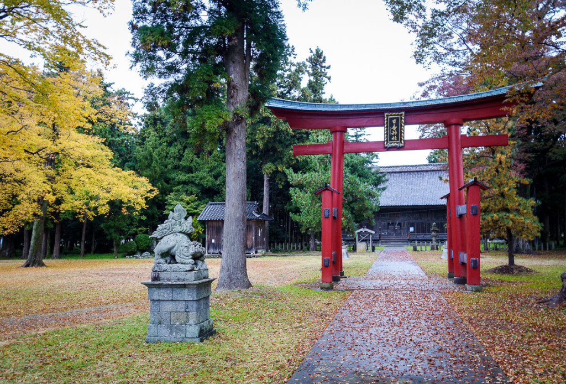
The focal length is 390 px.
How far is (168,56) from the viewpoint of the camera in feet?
32.6

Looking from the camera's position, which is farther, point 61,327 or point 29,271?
point 29,271

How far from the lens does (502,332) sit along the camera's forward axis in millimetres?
5988

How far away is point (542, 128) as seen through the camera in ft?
72.5

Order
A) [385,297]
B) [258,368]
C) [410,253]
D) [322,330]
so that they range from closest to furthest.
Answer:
[258,368]
[322,330]
[385,297]
[410,253]

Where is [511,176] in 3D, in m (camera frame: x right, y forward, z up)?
(7.98, 13.78, 0.53)

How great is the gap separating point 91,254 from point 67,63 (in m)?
21.4

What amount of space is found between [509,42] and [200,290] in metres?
7.35

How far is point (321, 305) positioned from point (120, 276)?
28.9 feet

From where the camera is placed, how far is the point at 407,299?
28.9 feet

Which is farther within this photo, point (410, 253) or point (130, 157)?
point (130, 157)

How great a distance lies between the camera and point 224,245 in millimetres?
9383

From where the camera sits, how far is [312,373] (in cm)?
432

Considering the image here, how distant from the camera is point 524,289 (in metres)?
9.91

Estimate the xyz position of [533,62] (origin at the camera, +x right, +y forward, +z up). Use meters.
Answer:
(7.88, 12.39, 4.08)

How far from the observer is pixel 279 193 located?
104 feet

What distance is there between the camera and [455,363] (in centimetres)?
462

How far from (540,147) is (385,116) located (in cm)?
1460

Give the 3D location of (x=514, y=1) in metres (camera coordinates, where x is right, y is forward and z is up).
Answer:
(4.32, 7.36, 3.55)

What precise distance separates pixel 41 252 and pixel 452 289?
16.8 m

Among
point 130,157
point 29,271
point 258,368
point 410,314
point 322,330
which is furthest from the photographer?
point 130,157

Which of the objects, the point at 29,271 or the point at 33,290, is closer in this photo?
the point at 33,290

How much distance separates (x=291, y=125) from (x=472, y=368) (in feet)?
29.8
